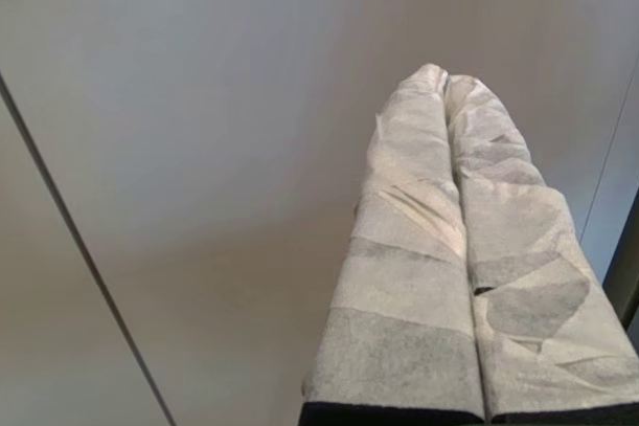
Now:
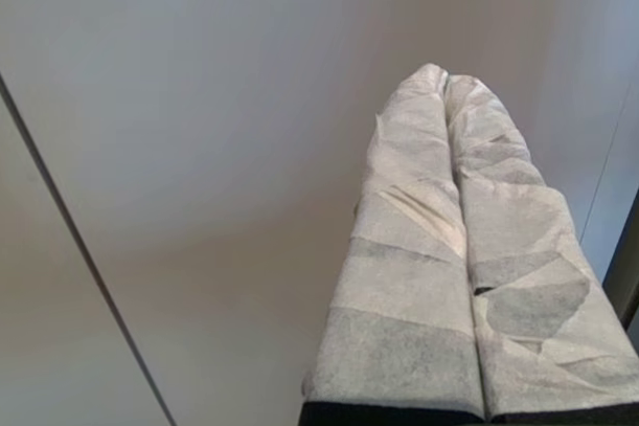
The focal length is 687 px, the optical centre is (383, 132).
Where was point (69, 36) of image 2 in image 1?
out of view
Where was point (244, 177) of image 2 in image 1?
[219, 64]
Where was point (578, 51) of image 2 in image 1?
out of view
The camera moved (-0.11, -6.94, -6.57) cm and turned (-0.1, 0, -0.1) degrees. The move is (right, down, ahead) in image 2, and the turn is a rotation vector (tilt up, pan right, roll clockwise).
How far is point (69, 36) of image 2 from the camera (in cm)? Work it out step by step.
In image 1: out of view, so can't triangulate
Depth ≈ 33.9 cm
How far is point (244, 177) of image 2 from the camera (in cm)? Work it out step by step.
In image 1: (219, 64)
Lens distortion: small
With the camera's turn undone = (219, 64) rotated by (0.1, 0, 0.1) degrees = (219, 63)
Disparity in y = 63 - 177 = -114 px
Pixels from centre = 63 - 132 = -69 px
Depth = (focal length × move down - pixels from centre × move ahead) / disparity = (687 × (-6.94) - (-69) × (-6.57)) / (-114) = (-4767.78 - 453.33) / (-114) = -5221.11 / (-114) = 45.8 cm
